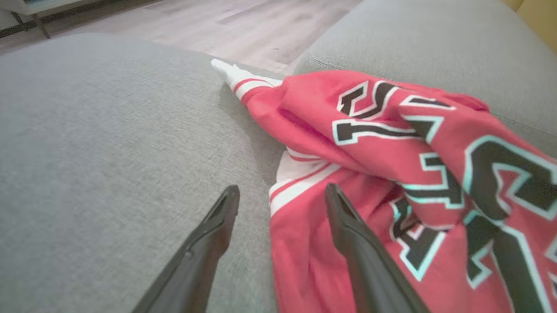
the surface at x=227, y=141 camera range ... 17.4 centimetres
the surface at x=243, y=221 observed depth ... 12.8 centimetres
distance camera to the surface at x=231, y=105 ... 21.1 centimetres
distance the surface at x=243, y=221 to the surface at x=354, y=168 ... 7.0 centimetres
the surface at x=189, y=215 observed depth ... 13.0 centimetres
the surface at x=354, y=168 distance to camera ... 11.3 centimetres
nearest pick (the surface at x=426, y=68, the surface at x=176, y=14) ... the surface at x=426, y=68
